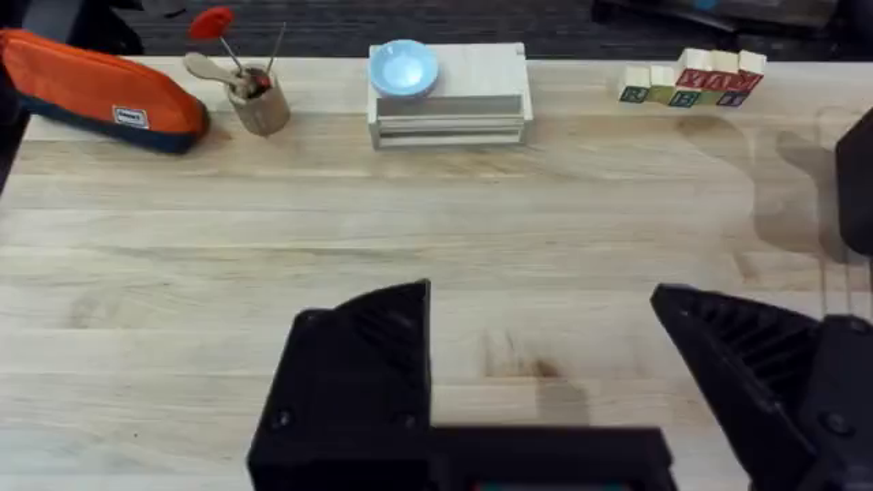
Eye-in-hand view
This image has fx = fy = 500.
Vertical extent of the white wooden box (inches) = 2.1
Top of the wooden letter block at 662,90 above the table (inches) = 1.3
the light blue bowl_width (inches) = 3.1
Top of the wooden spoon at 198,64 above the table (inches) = 3.9
